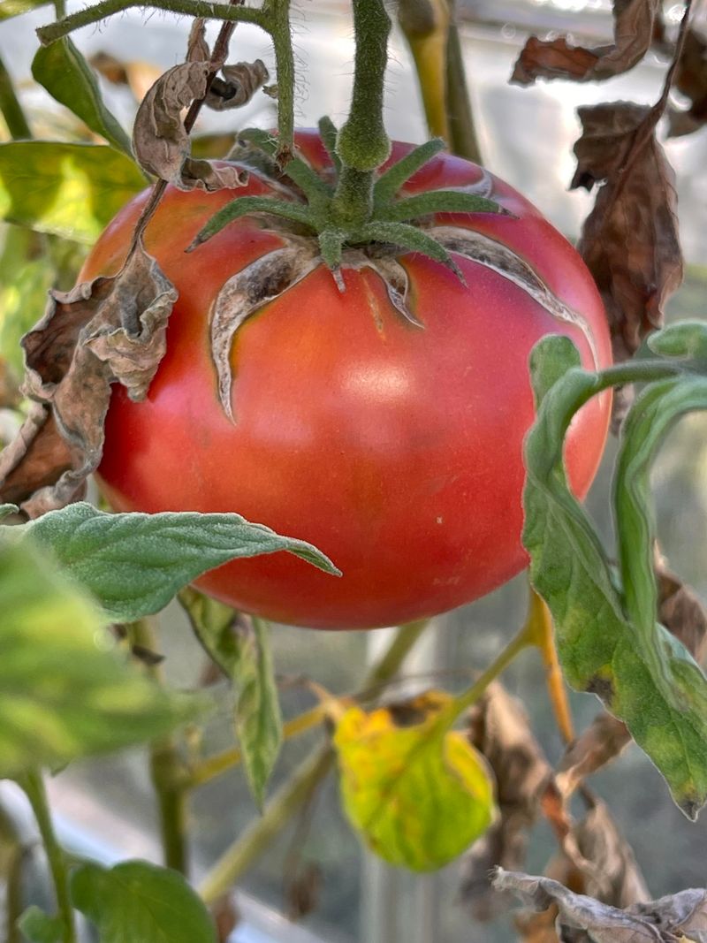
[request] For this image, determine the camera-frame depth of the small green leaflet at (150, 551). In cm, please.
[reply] roughly 22.1 cm
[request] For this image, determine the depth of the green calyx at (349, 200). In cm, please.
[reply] roughly 28.4 cm
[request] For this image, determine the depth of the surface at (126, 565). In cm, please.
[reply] roughly 22.3 cm
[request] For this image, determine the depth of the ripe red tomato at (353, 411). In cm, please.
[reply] roughly 26.2 cm
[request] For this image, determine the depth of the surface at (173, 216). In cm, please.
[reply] roughly 28.5 cm
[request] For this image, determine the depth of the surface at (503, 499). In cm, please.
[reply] roughly 27.1 cm
